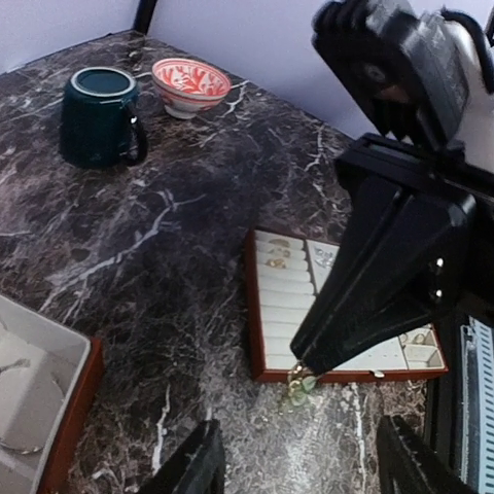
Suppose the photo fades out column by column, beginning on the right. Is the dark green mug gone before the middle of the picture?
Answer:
No.
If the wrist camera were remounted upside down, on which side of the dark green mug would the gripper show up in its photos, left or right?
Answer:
Left.
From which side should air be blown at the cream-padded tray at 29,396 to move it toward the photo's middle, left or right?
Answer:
Left.
